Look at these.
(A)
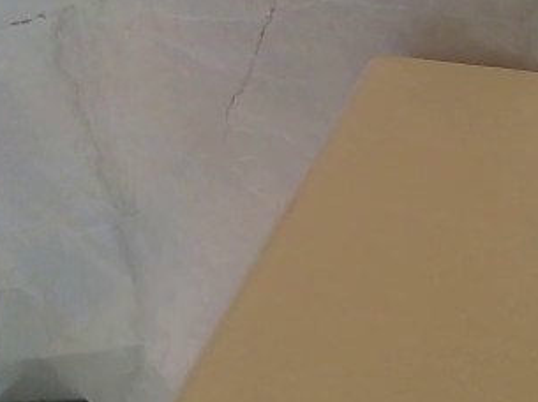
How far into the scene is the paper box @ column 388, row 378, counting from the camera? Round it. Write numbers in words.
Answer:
Eight centimetres.
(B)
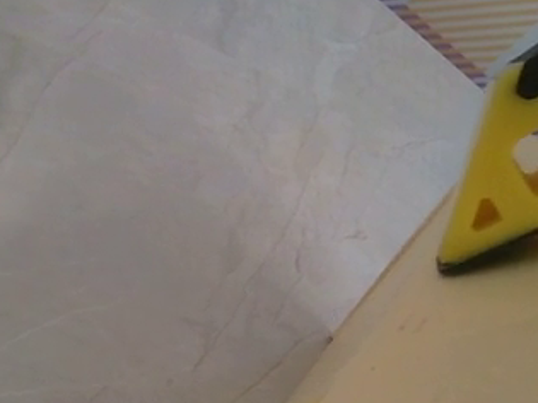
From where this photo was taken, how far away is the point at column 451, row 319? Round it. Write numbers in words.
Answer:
Eleven centimetres.
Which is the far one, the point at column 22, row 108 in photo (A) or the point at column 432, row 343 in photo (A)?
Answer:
The point at column 22, row 108 in photo (A).
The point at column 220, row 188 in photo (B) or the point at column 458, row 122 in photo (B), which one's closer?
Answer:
The point at column 220, row 188 in photo (B).
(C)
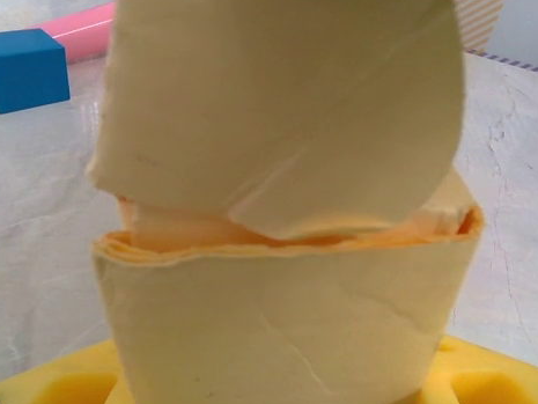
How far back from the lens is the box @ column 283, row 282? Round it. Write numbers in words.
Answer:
Five centimetres.
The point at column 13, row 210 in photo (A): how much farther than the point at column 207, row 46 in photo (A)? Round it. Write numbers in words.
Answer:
Twelve centimetres.
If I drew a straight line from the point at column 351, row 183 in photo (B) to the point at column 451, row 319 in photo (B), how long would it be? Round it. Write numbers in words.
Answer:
Twenty-four centimetres.
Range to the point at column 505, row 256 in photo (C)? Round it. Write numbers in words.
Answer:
Twenty-one centimetres.
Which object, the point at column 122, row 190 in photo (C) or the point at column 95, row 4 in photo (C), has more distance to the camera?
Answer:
The point at column 95, row 4 in photo (C).
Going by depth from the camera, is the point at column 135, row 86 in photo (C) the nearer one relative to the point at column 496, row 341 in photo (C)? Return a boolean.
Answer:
True
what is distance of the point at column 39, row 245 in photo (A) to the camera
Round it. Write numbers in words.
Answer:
Thirty centimetres.
